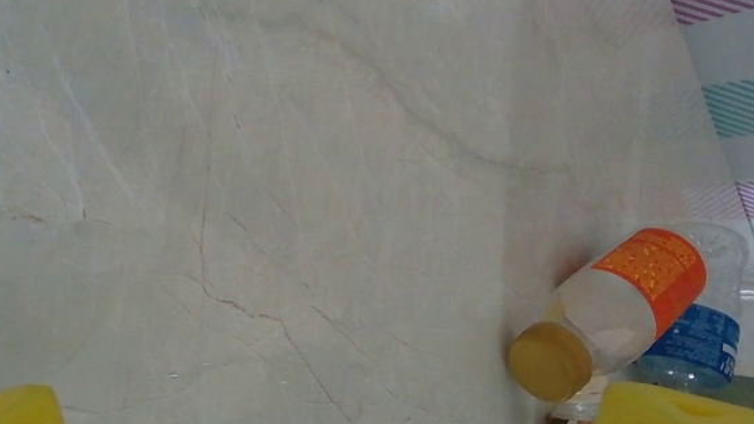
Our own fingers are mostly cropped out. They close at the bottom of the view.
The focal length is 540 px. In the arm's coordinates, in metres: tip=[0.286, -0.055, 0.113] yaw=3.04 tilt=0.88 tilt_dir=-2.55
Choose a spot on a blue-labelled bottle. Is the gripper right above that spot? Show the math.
Blue-labelled bottle: pixel (698, 349)
Going straight down, the gripper lands at: (115, 341)
Error right in the image ~ 0.398 m
Error up in the image ~ -0.050 m
Image right, in the arm's axes = (cos(yaw), sin(yaw)) = (cos(3.04), sin(3.04)) = (-0.995, 0.101)
Image up, in the arm's axes = (-sin(yaw), cos(yaw)) = (-0.101, -0.995)
Move = error right * image right + error up * image up = 0.398 * (-0.995, 0.101) + (-0.050) * (-0.101, -0.995) = (-0.391, 0.090) m
Target = tip + move = (0.286, -0.055) + (-0.391, 0.090) = (-0.105, 0.035) m
Distance to move = sqrt((-0.391)**2 + 0.090**2) = 0.401 m
Lined up (within 0.02 m)? 0.401 >= 0.02, so no
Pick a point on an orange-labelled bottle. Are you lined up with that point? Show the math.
Orange-labelled bottle: pixel (617, 309)
Going straight down, the gripper lands at: (115, 341)
Error right in the image ~ 0.277 m
Error up in the image ~ -0.011 m, ignoring height (the point only appears above the landing spot because of the viewpoint)
Image right, in the arm's axes = (cos(yaw), sin(yaw)) = (cos(3.04), sin(3.04)) = (-0.995, 0.101)
Image up, in the arm's axes = (-sin(yaw), cos(yaw)) = (-0.101, -0.995)
Move = error right * image right + error up * image up = 0.277 * (-0.995, 0.101) + (-0.011) * (-0.101, -0.995) = (-0.275, 0.039) m
Target = tip + move = (0.286, -0.055) + (-0.275, 0.039) = (0.011, -0.016) m
Distance to move = sqrt((-0.275)**2 + 0.039**2) = 0.278 m
Lined up (within 0.02 m)? 0.278 >= 0.02, so no
